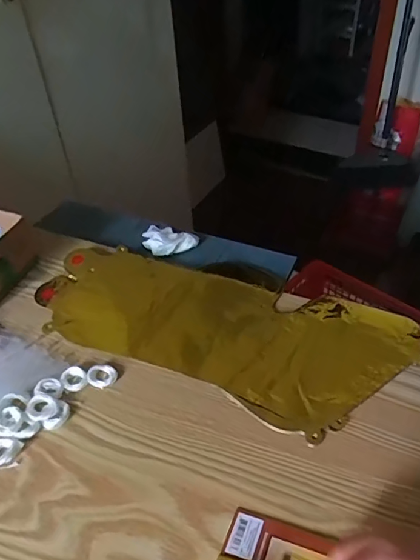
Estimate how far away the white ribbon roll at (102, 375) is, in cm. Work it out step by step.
Edge pixels: (86, 376), (118, 376)
Actual span ≈ 3.3 cm
Apparent span = 118 - 86 = 32 px
Focal length ≈ 460 px
Depth = focal length × actual span / apparent span = 460 × 3.3 / 32 = 47.4 cm
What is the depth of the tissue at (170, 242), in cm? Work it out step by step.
Edge pixels: (142, 235), (199, 242)
Actual span ≈ 8.3 cm
Apparent span = √((199 - 142)² + (242 - 235)²) = 57 px
Depth = focal length × actual span / apparent span = 460 × 8.3 / 57 = 67.0 cm
